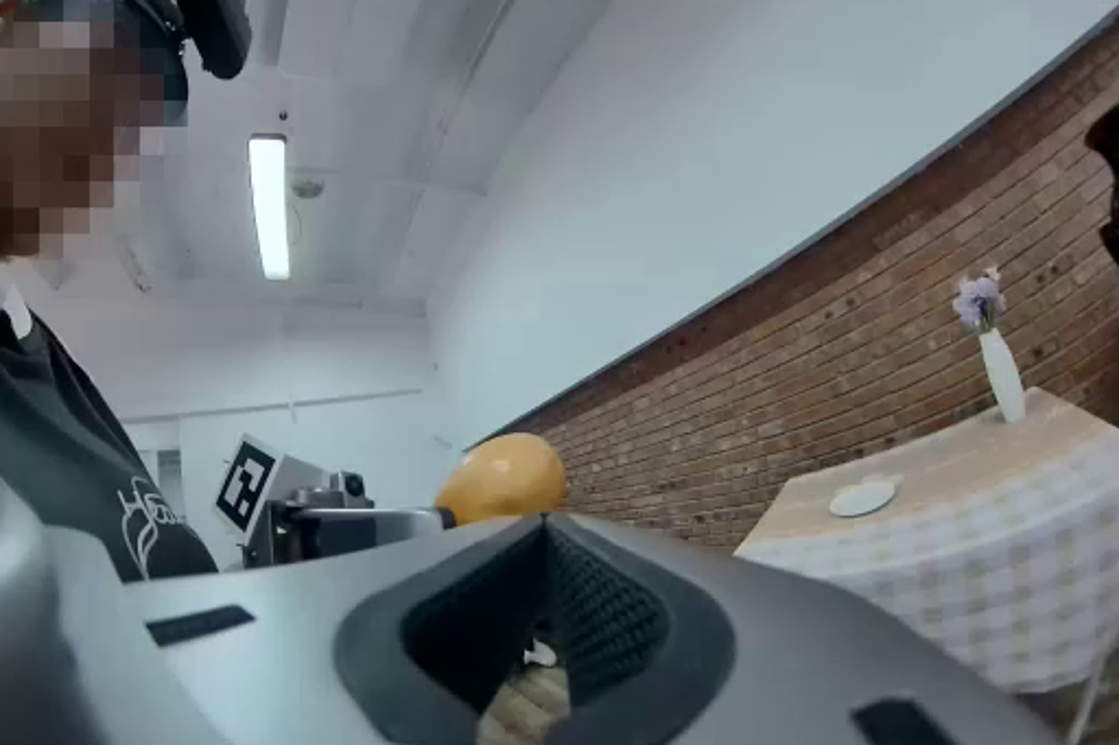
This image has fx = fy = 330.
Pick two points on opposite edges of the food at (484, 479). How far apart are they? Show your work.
Actual size ≈ 6.9 cm
Opposite edges: (441, 486), (562, 468)
Apparent size = sqrt((562 - 441)^2 + (486 - 468)^2) = 122 px
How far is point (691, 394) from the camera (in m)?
1.373
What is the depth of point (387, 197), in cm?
227.3
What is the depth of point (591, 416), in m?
1.883
